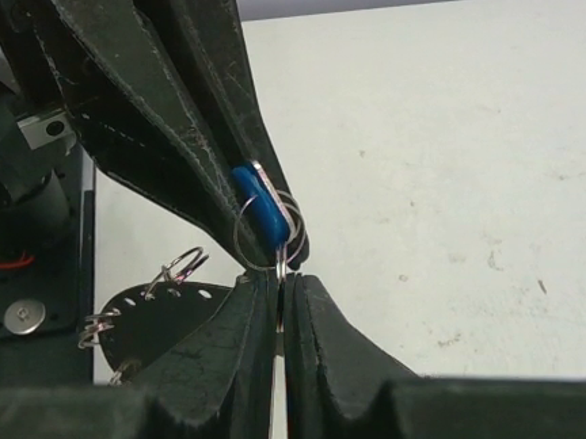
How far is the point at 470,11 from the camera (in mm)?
691

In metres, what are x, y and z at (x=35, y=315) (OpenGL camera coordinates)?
(-0.189, -0.070, -0.432)

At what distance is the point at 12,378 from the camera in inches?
15.98

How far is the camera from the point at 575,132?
1.871 ft

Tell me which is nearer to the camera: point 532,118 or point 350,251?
point 350,251

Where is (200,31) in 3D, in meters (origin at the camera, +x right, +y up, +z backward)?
(-0.024, 0.048, -0.150)

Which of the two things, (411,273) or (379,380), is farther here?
(411,273)

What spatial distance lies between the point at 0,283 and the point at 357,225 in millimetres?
285

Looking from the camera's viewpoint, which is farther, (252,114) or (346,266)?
(346,266)

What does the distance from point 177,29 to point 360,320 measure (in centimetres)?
32.9

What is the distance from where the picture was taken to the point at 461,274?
46.9cm

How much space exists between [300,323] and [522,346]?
37.0cm

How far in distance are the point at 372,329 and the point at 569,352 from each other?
144mm

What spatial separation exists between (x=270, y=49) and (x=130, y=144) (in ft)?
1.632

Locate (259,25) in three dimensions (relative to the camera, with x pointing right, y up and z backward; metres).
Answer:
(-0.038, 0.222, -0.668)

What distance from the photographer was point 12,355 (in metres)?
0.417

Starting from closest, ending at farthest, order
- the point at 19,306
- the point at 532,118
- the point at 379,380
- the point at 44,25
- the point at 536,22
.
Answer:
the point at 379,380 → the point at 44,25 → the point at 19,306 → the point at 532,118 → the point at 536,22

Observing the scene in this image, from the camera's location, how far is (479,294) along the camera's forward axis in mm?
458

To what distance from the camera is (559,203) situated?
20.30 inches

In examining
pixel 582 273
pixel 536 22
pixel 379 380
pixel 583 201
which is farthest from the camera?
pixel 536 22

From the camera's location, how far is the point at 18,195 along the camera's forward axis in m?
0.381

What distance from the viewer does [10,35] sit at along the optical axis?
16.8 centimetres

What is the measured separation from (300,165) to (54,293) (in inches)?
9.19
